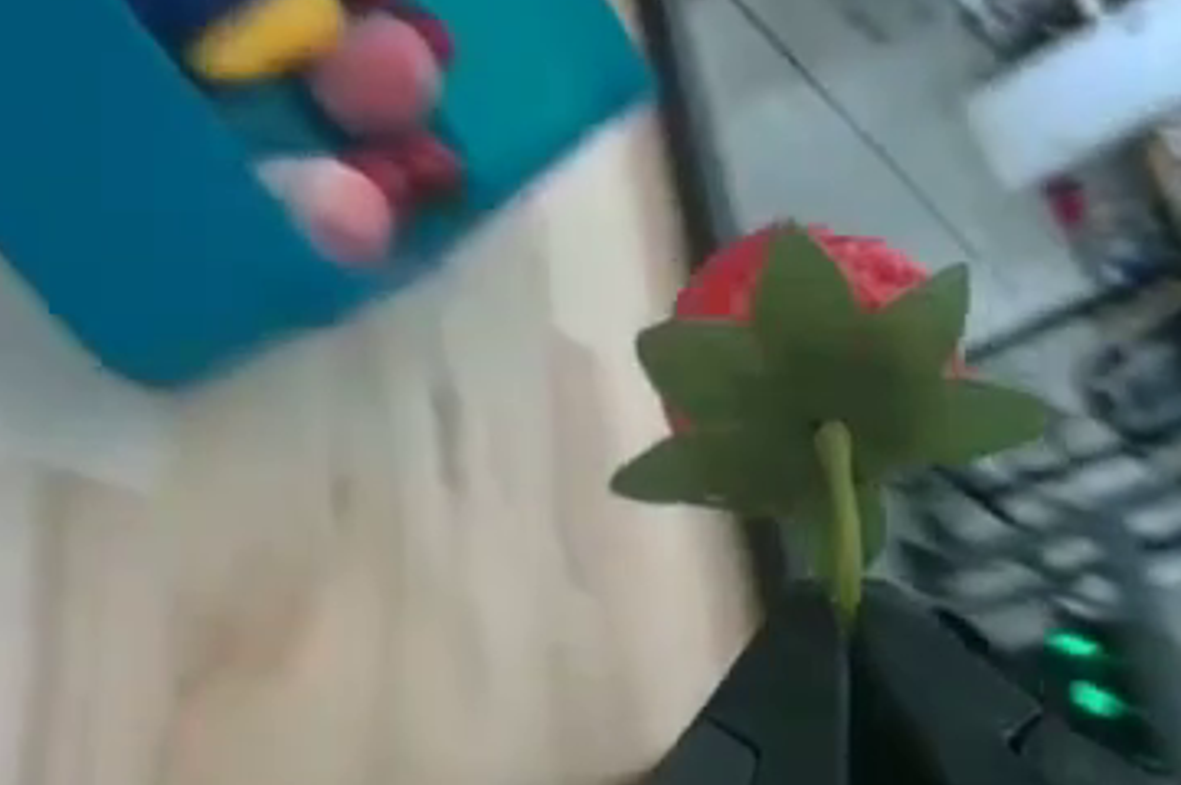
The width of the pink ball at (377, 73) is 3.3 centimetres.
